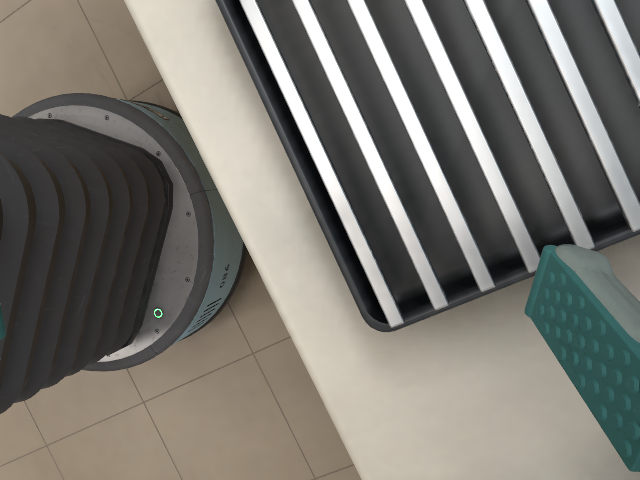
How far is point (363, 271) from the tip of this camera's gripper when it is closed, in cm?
11.6

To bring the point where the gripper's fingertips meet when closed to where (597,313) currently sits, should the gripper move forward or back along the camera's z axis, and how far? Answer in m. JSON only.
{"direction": "back", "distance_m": 0.022}

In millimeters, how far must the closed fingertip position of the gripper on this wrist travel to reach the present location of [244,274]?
1124

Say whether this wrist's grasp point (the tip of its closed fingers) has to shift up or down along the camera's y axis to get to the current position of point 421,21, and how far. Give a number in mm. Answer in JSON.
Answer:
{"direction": "up", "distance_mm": 82}

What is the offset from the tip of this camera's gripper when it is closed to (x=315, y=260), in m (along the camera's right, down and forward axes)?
(0.009, 0.004, 0.128)

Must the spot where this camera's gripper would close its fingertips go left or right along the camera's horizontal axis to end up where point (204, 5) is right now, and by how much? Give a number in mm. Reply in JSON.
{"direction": "left", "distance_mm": 40}

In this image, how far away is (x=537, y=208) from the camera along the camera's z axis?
232 mm

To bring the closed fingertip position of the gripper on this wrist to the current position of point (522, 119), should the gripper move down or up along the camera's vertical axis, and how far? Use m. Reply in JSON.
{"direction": "up", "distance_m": 0.047}

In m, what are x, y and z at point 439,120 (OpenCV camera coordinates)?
(0.048, -0.048, 0.236)

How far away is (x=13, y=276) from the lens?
2.223ft

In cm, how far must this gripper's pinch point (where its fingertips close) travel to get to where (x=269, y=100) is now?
11.1

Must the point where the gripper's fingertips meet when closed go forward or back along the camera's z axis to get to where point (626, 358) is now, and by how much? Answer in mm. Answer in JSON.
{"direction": "back", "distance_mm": 32}

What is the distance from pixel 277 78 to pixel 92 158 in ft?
2.296

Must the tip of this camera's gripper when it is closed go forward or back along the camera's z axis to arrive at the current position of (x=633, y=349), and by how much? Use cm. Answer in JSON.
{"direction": "back", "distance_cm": 3.2}

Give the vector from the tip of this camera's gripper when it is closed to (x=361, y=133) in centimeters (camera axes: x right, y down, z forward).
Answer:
(2.6, -4.4, 8.4)

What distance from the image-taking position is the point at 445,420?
0.839ft

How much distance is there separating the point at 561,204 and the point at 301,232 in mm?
108

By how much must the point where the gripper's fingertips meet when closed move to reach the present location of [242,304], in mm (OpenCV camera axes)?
(-154, 132, 1122)

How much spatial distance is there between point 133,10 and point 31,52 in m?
1.210

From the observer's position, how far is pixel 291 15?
0.805 ft
